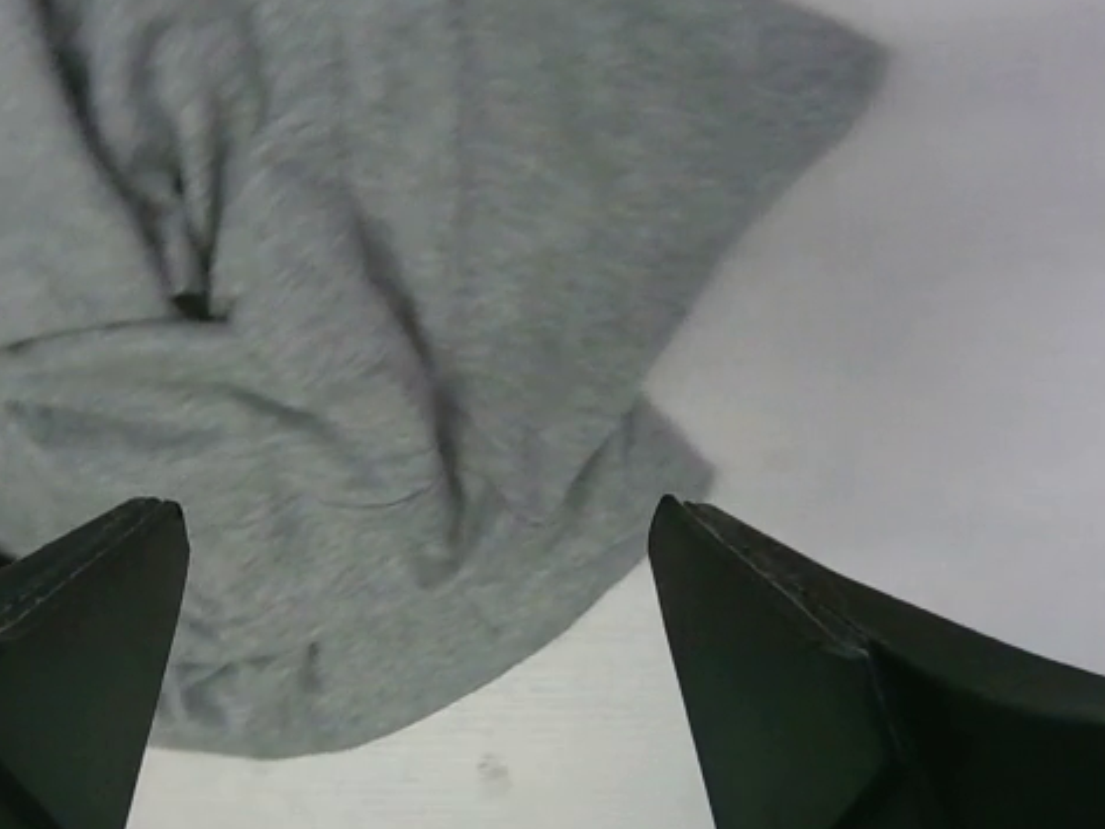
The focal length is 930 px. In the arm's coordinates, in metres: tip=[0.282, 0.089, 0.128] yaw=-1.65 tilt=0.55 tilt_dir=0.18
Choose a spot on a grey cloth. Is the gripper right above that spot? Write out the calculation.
Grey cloth: at (286, 183)
Where the gripper would land: (472, 319)
Error right in the picture ≈ -0.046 m
Error up in the picture ≈ 0.038 m
Picture right, in the arm's axes = (cos(yaw), sin(yaw)) = (cos(-1.65), sin(-1.65)) = (-0.079, -0.997)
Picture up, in the arm's axes = (-sin(yaw), cos(yaw)) = (0.997, -0.079)
Move = error right × picture right + error up × picture up = -0.046 × (-0.079, -0.997) + 0.038 × (0.997, -0.079) = (0.042, 0.043) m
Goal = tip + move = (0.282, 0.089) + (0.042, 0.043) = (0.324, 0.132) m
Length of the move = √(0.042² + 0.043²) = 0.060 m
Lined up (within 0.02 m)? 0.060 ≥ 0.02, so no
